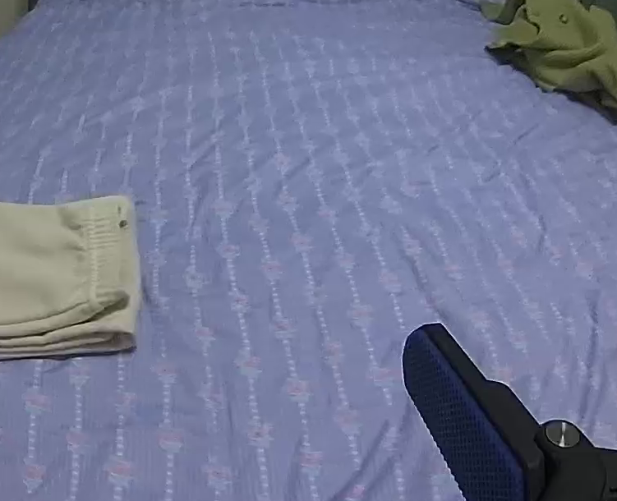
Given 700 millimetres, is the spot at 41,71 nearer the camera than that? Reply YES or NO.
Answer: NO
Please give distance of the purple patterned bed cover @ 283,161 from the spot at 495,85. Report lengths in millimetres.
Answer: The distance separating the purple patterned bed cover @ 283,161 and the spot at 495,85 is roughly 635 millimetres.
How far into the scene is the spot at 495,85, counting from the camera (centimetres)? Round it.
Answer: From the lens, the spot at 495,85 is about 112 centimetres away.
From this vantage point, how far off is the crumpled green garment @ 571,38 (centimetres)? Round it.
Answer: The crumpled green garment @ 571,38 lies at roughly 116 centimetres from the camera.
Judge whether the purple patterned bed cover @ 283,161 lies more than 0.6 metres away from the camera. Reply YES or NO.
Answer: YES
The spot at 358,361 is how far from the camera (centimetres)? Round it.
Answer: In camera coordinates, the spot at 358,361 has a depth of 58 centimetres.
